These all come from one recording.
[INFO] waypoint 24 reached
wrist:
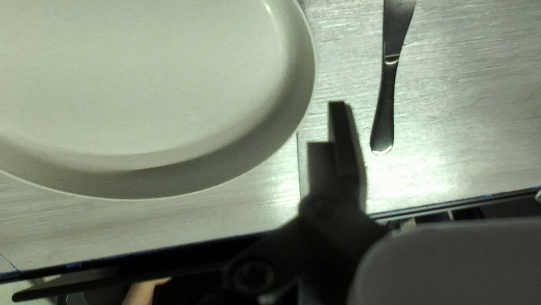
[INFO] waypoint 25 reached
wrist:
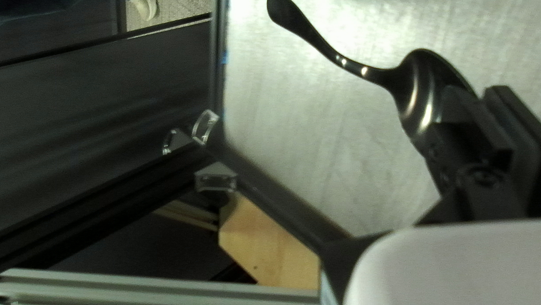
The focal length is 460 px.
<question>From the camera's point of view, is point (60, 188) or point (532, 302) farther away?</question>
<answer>point (60, 188)</answer>
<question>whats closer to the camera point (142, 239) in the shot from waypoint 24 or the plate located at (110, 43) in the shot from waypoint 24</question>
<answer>the plate located at (110, 43) in the shot from waypoint 24</answer>
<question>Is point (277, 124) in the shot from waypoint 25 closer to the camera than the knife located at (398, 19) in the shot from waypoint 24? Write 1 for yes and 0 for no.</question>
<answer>0</answer>
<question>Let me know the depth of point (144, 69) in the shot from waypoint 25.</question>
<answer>around 1325 millimetres</answer>
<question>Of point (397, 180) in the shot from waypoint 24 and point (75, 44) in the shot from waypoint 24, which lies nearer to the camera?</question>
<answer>point (75, 44) in the shot from waypoint 24</answer>
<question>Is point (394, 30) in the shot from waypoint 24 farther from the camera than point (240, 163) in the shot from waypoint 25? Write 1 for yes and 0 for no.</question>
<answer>0</answer>
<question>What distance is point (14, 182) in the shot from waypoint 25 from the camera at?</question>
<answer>around 960 millimetres</answer>
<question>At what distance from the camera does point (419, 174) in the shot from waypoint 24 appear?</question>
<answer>around 473 millimetres</answer>
